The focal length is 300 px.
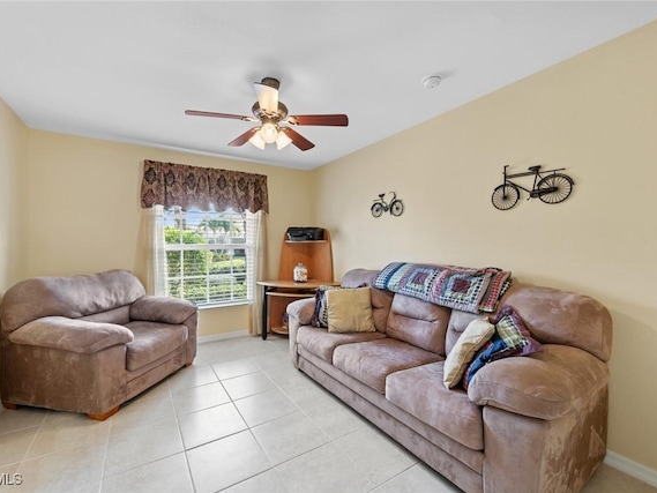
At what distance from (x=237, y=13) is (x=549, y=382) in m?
2.28

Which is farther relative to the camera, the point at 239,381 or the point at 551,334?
the point at 239,381

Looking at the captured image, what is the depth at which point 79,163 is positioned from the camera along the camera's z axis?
3.03m

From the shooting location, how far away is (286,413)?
2233mm

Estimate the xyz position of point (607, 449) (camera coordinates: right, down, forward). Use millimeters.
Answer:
(1691, 1237, 1901)

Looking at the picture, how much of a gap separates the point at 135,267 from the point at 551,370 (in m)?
3.86

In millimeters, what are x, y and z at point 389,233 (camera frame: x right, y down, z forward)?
(676, -143, 3369)

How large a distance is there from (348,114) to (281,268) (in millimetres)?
2448

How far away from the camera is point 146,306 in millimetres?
3019

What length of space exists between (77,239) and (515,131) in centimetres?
424

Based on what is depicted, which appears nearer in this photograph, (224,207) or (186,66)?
(186,66)

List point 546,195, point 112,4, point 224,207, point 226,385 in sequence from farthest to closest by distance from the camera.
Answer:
point 224,207 → point 226,385 → point 546,195 → point 112,4

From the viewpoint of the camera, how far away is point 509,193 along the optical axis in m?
2.33

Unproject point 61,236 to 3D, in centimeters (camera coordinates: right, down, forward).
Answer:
(-282, -11, 295)

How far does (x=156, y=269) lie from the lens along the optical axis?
3.43 meters

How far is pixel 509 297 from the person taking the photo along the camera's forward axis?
2.06 meters

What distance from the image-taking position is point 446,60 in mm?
1971

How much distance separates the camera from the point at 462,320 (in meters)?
2.22

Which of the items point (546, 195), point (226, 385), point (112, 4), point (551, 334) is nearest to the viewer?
point (112, 4)

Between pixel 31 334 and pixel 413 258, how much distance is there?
324cm

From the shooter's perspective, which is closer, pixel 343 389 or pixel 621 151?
pixel 621 151

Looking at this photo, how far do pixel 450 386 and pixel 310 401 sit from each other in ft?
3.95

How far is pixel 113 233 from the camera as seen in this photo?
3.22m
